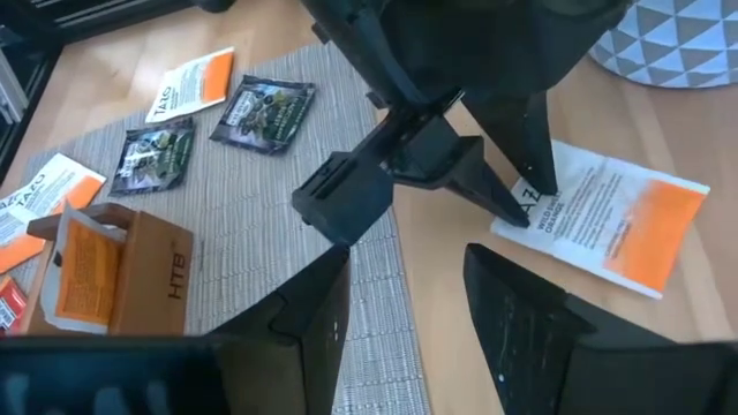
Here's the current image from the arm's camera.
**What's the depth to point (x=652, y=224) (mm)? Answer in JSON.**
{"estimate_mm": 188}

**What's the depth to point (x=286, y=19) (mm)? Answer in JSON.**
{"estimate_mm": 337}

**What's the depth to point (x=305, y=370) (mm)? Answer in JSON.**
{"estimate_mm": 65}

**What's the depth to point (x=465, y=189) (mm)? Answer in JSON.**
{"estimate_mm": 180}

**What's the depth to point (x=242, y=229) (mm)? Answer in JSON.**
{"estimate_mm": 264}

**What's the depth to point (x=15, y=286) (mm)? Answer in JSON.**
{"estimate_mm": 306}

